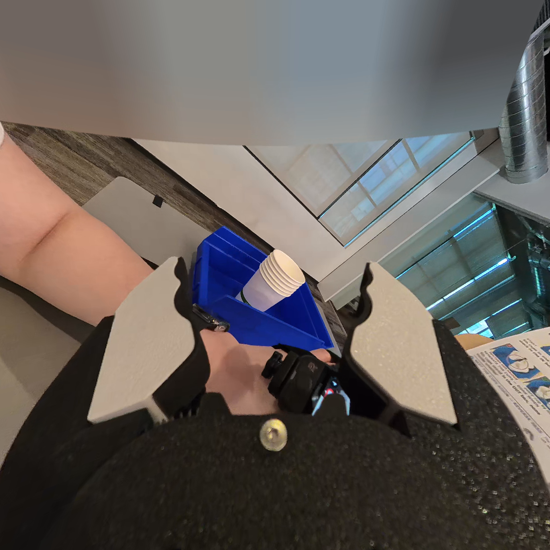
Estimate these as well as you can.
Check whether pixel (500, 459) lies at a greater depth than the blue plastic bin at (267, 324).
No
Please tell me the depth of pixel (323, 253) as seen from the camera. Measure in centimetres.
355.6 centimetres
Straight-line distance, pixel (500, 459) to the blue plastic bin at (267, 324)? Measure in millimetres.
351 millimetres
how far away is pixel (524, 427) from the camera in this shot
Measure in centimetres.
35.1 centimetres
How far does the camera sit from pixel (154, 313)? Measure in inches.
3.3 inches
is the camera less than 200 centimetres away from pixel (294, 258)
No
